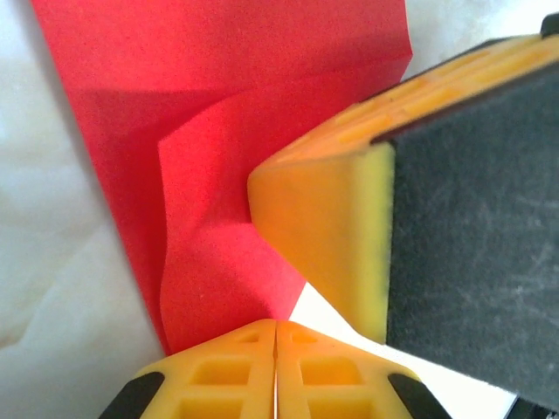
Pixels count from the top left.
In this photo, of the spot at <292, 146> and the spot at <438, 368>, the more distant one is the spot at <438, 368>.
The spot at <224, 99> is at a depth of 0.07 m.
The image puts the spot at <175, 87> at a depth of 0.07 m.
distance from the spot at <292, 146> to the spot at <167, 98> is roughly 0.03 m
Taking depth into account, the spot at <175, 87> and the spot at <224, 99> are 0.01 m apart.
